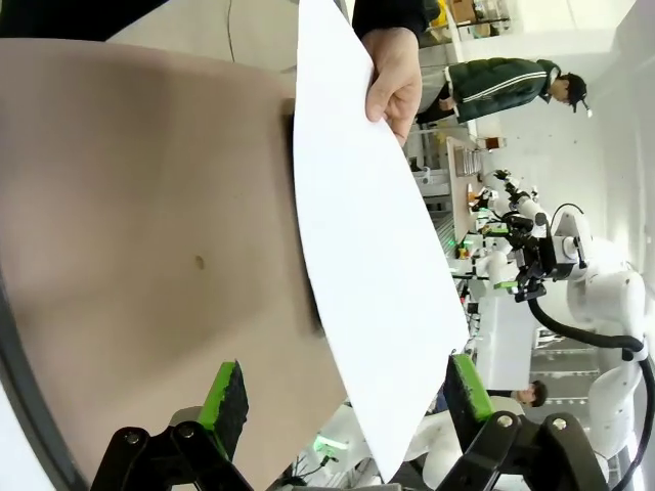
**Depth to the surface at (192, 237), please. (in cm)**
38.5 centimeters.

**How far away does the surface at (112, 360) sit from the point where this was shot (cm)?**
28.9 centimeters.

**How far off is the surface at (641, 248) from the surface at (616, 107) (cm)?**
160.7 centimeters.

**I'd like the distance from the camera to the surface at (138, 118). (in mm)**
318 millimeters.

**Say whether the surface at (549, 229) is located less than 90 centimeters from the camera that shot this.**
Yes.

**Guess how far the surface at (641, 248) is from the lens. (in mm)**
3009 millimeters.

